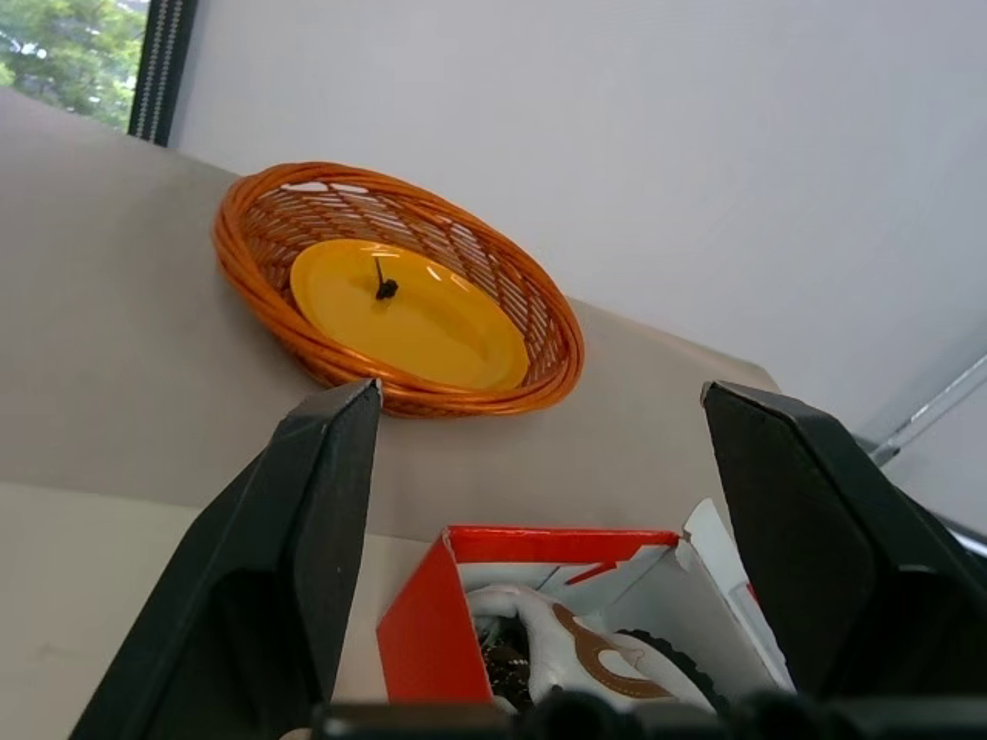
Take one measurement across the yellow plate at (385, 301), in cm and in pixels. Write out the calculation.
Actual size ~ 18.8 cm
Endpoints: (295, 263), (528, 362)
Size in the image = sqrt((528 - 295)**2 + (362 - 263)**2) = 253 px
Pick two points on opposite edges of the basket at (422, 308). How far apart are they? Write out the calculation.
Actual size ~ 26.4 cm
Endpoints: (217, 216), (577, 378)
Size in the image = sqrt((577 - 217)**2 + (378 - 216)**2) = 395 px
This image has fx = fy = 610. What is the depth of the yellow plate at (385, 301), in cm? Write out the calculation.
Distance from the camera = focal length * actual size / size in the image = 610 * 18.8 / 253 = 45.3 cm
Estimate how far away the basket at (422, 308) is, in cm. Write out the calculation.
Distance from the camera = focal length * actual size / size in the image = 610 * 26.4 / 395 = 40.8 cm
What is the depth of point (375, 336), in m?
0.44
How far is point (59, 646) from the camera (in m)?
0.22
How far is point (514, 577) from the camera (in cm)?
29.1
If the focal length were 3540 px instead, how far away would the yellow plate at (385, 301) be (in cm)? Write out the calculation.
Distance from the camera = focal length * actual size / size in the image = 3540 * 18.8 / 253 = 263.1 cm
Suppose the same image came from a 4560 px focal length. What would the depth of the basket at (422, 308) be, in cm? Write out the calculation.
Distance from the camera = focal length * actual size / size in the image = 4560 * 26.4 / 395 = 304.8 cm
